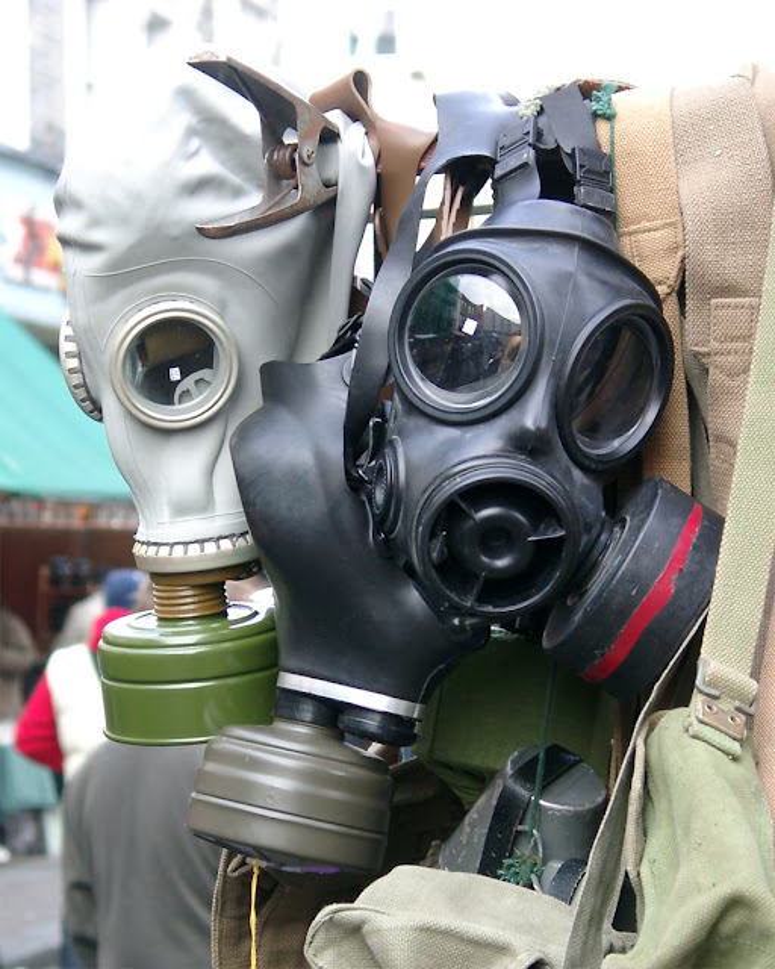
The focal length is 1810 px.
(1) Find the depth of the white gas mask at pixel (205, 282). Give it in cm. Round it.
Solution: 108
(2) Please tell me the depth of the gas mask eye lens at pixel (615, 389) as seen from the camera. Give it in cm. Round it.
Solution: 96
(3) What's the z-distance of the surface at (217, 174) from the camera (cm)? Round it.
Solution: 108
